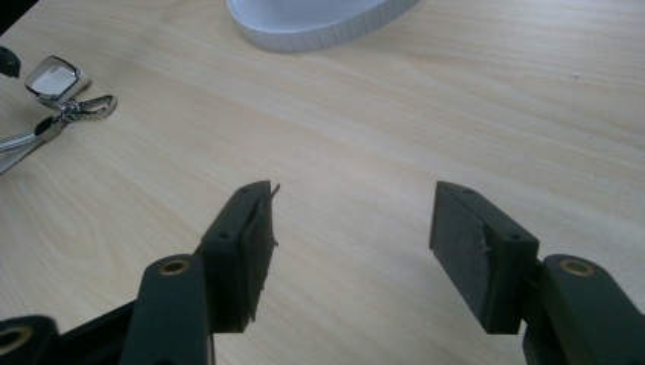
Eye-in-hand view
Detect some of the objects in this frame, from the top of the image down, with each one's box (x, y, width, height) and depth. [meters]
1. silver metal keychain: [0, 56, 117, 119], 0.291 m
2. black plastic object: [0, 181, 277, 184], 0.070 m
3. black plastic object: [431, 182, 108, 153], 0.090 m

